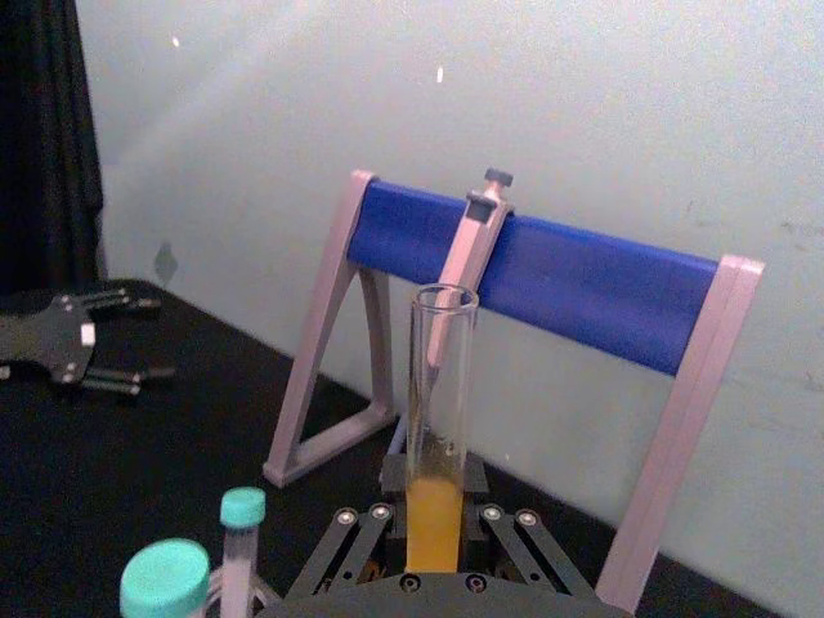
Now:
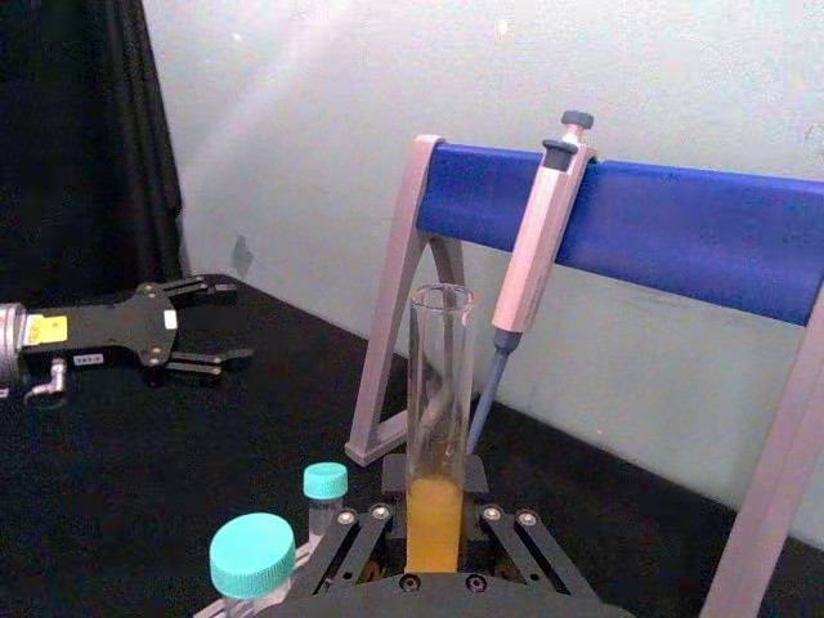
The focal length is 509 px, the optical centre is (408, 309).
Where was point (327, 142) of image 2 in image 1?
[262, 160]
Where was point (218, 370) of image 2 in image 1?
[136, 389]
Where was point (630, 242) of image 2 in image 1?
[539, 291]
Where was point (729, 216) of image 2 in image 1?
[622, 277]
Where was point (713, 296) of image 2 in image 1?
[606, 345]
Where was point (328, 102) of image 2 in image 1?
[266, 122]
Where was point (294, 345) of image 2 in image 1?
[214, 362]
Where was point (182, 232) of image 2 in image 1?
[100, 232]
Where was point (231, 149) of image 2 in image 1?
[160, 156]
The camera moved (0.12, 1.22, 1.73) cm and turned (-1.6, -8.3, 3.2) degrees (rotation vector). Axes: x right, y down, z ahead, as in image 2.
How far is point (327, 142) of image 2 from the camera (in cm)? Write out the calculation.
Match in image 1: (262, 160)
Lens distortion: small
With the camera's turn undone = (262, 160) rotated by (1.6, 8.3, -3.2) degrees = (330, 156)
Shift in y = 156 - 142 = 14 px
Pixels from centre = 156 - 309 = -153 px
Depth = (focal length * move down - pixels from centre * move ahead) / shift = (509 * 1.22 - (-153) * 1.73) / 14 = (620.98 - (-264.69)) / 14 = 885.67 / 14 = 63.3 cm
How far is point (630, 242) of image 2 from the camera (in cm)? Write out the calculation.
Match in image 1: (539, 291)
Lens distortion: small
With the camera's turn undone = (539, 291) rotated by (1.6, 8.3, -3.2) degrees = (620, 266)
Shift in y = 266 - 242 = 24 px
Pixels from centre = 266 - 309 = -43 px
Depth = (focal length * move down - pixels from centre * move ahead) / shift = (509 * 1.22 - (-43) * 1.73) / 24 = (620.98 - (-74.39)) / 24 = 695.37 / 24 = 29.0 cm
